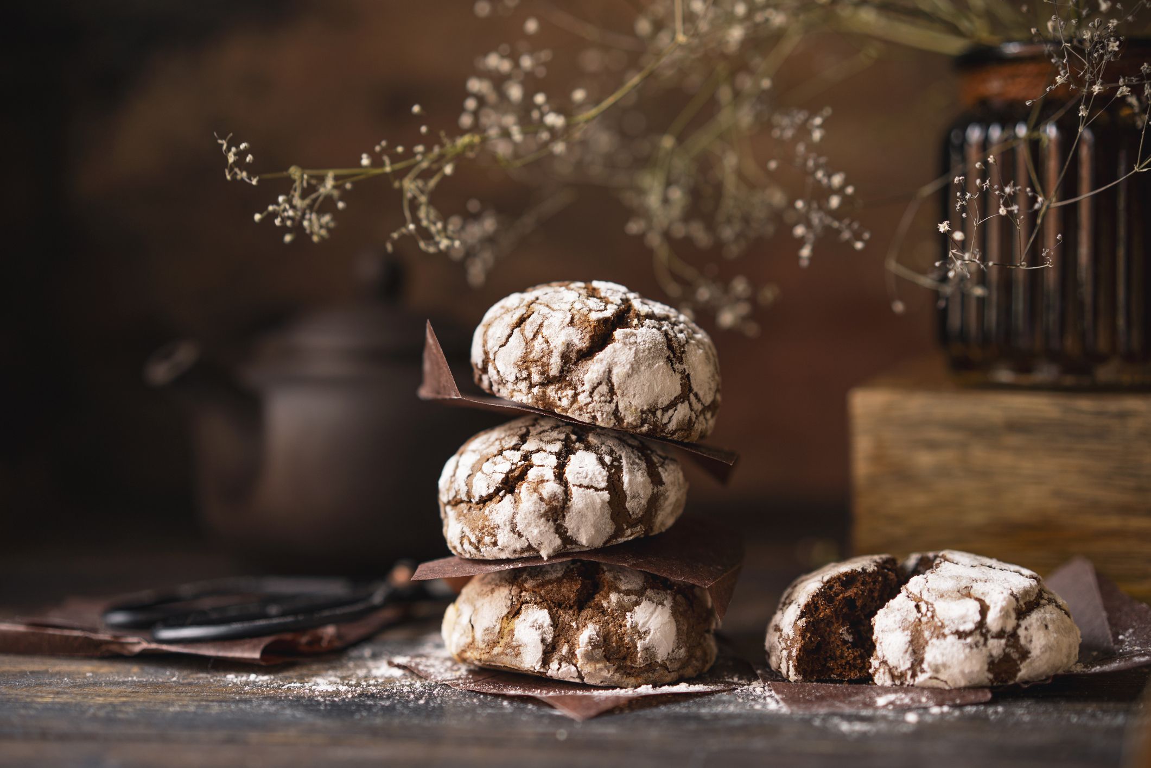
camera distance: the stack of cookies at pixel <582, 486> less than the pot lid at pixel <348, 332>?
(A) Yes (B) No
Answer:
(A) Yes
How do the black scissors at pixel <262, 605> and the chocolate crinkle cookie at pixel <584, 625> compare, which is closer to the camera?
(A) the chocolate crinkle cookie (B) the black scissors
Answer:
(A) the chocolate crinkle cookie
How far away does the spot at <815, 92> sit from the point where this was shot?
(A) 29.9 centimeters (B) 15.8 centimeters (C) 56.7 centimeters (D) 107.5 centimeters
Answer:
(C) 56.7 centimeters
Report the point-to-point distance between the stack of cookies at pixel <582, 486> and the black scissors at pixel <262, 605>.
(A) 10.7 centimeters (B) 23.4 centimeters
Answer:
(A) 10.7 centimeters
Find the distance between the spot at <275, 63> and the camera.
(A) 37.8 centimeters (B) 57.6 centimeters
Answer:
(B) 57.6 centimeters
Which of the two, the spot at <866, 295> or the spot at <610, 525>, is further from the camera?
(A) the spot at <866, 295> (B) the spot at <610, 525>
Answer:
(A) the spot at <866, 295>
Not the pixel distance, the real one: how far is the chocolate crinkle cookie at pixel <584, 625> from the pot lid at pixel <348, 332>?
(A) 14.3 centimeters (B) 29.5 centimeters
Answer:
(A) 14.3 centimeters
What is the distance between the spot at <866, 295> and the spot at <815, 92>, measured point to point?
(A) 17.2 centimeters (B) 35.6 centimeters (C) 8.3 centimeters
Answer:
(C) 8.3 centimeters
